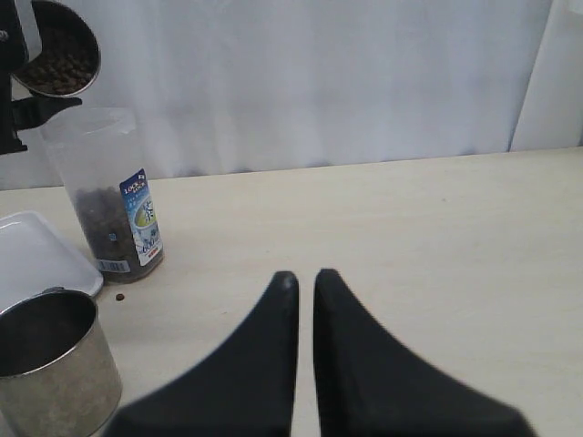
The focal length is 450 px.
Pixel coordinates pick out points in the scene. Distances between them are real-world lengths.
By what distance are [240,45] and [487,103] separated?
374mm

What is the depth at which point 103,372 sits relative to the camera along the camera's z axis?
32.7cm

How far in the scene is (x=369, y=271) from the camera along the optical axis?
468 mm

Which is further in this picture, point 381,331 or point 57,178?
point 57,178

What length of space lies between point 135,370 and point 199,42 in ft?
1.443

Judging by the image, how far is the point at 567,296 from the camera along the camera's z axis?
41.6 cm

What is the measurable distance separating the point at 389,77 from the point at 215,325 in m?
0.434

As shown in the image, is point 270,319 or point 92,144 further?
point 92,144

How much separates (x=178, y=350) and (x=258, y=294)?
0.094 metres

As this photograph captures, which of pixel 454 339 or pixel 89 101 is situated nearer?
pixel 454 339

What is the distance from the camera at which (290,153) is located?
0.714 meters

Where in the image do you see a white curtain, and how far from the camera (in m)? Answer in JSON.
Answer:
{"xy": [319, 81], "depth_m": 0.655}

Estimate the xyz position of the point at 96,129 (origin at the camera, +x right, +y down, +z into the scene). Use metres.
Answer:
(-0.189, -0.069, 0.438)

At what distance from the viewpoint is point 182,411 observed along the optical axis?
0.055m

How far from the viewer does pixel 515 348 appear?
1.205 ft

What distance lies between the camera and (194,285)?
18.52 inches

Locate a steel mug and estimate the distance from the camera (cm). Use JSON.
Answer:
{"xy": [56, 45], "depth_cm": 34.1}

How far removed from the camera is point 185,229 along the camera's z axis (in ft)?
1.891

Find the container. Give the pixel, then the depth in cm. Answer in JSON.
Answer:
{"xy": [106, 192], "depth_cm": 43.3}

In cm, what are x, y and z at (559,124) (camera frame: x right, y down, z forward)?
(41.1, -11.7, 69.4)
